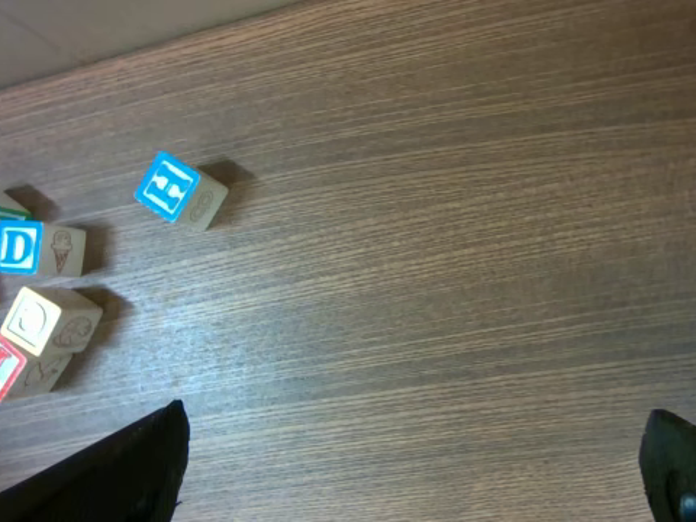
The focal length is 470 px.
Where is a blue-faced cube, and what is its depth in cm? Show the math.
Position in the image: (181, 195)
Edge pixels: (166, 219), (194, 170)
Size in pixels = sqrt((194 - 166)**2 + (219 - 170)**2) = 56 px
Physical size ~ 3.0 cm
Distance from the camera = focal length * physical size / size in pixels = 470 * 3.0 / 56 = 25.2 cm
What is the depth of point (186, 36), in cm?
29.4
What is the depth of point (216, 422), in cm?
26.7
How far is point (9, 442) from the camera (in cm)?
28.4
